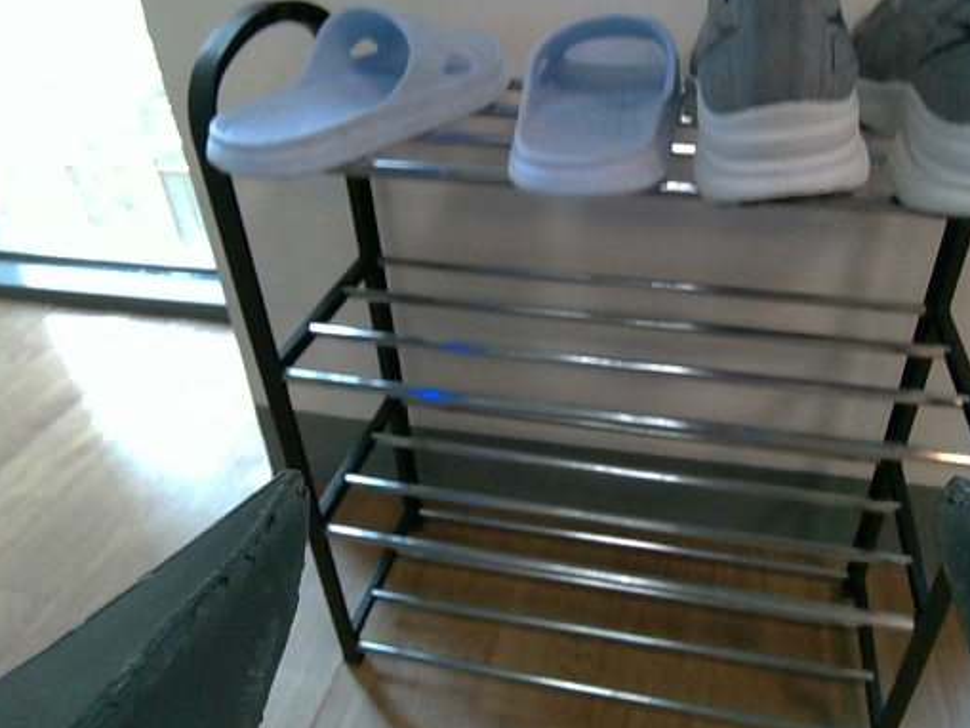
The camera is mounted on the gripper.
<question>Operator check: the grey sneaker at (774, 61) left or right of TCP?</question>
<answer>right</answer>
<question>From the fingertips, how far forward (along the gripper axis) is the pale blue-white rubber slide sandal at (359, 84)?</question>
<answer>384 millimeters</answer>
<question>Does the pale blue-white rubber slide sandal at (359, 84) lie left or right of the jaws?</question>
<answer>left</answer>
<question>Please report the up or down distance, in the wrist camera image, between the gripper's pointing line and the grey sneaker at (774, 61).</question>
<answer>up by 4 millimeters</answer>
